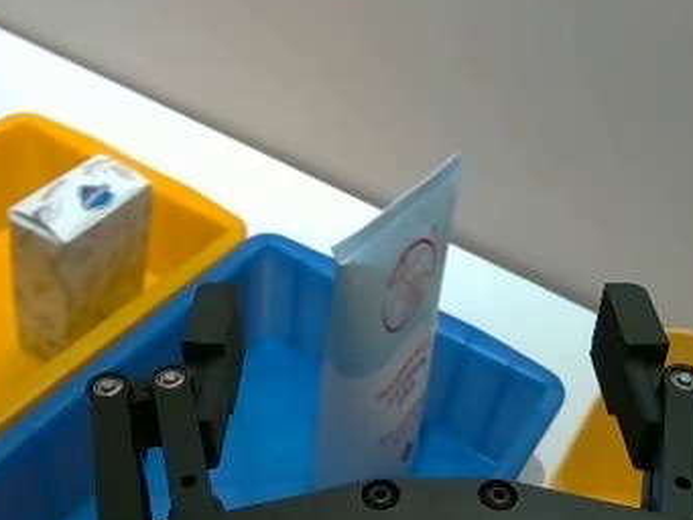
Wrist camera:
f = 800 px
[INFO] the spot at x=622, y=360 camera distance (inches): 6.1
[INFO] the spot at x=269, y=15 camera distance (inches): 20.9
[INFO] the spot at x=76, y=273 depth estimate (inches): 15.0
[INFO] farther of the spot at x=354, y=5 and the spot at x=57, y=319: spot at x=354, y=5
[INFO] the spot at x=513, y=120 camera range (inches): 18.3
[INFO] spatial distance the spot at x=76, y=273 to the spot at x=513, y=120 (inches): 10.1
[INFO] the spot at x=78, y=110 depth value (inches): 24.0
